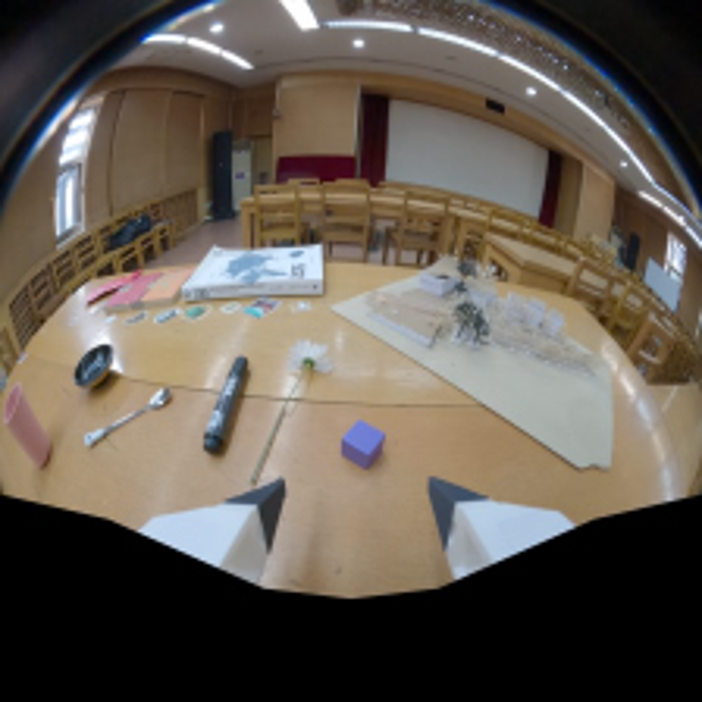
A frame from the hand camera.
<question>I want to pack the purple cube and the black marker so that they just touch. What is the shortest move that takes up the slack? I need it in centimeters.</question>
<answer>11.5 cm</answer>
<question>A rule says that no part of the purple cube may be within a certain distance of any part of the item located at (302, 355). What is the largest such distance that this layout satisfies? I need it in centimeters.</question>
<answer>10.5 cm</answer>
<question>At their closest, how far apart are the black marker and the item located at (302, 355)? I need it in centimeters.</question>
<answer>5.1 cm</answer>
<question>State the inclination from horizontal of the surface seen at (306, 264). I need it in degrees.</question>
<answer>2 degrees</answer>
